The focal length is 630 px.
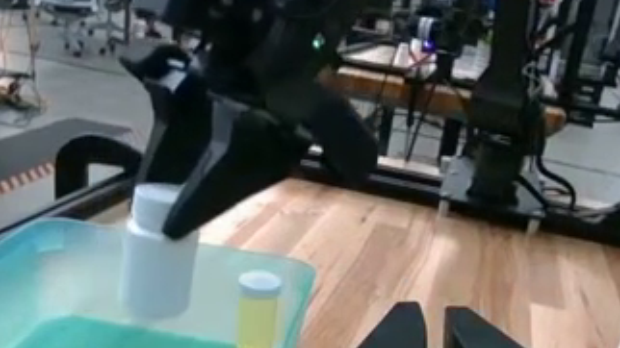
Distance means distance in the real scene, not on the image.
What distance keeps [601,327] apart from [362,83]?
4.384 feet

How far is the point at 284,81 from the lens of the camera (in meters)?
0.34

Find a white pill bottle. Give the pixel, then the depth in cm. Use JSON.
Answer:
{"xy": [155, 260], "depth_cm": 36.3}

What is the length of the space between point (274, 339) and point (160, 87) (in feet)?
0.56

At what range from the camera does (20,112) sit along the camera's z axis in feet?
13.41

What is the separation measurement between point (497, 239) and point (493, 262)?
6.7cm

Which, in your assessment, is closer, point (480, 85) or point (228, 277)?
point (228, 277)

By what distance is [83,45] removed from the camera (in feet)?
19.10

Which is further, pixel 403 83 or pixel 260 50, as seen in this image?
pixel 403 83

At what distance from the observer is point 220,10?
33.0 centimetres

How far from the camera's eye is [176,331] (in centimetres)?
43.5

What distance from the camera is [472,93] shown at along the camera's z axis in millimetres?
696

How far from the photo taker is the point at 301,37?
36.1 centimetres

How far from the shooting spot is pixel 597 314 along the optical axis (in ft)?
1.73

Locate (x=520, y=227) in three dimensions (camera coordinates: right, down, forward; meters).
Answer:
(0.252, 0.064, 0.719)

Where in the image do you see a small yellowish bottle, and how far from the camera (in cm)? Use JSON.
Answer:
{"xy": [258, 320], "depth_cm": 38.5}

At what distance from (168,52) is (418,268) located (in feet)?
1.01

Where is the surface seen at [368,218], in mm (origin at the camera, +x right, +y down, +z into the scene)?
(67, 50, 692)
